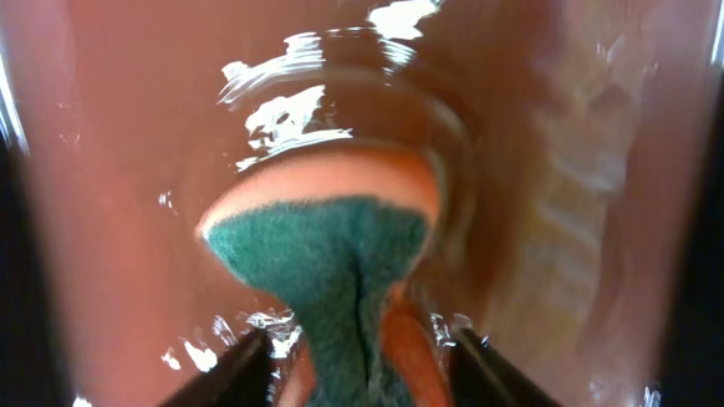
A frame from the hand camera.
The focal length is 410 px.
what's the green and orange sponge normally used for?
It's normally used for scrubbing and wiping things clean.
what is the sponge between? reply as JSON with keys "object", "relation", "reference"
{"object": "sponge", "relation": "between", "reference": "dark gripper fingers"}
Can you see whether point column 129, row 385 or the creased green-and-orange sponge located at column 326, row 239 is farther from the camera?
Point column 129, row 385 sits farther back.
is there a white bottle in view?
No, there's no white bottle in view.
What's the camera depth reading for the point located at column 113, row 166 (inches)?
Looks like 4.0 inches.
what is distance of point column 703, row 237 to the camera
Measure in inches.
Roughly 3.8 inches from the viewpoint.
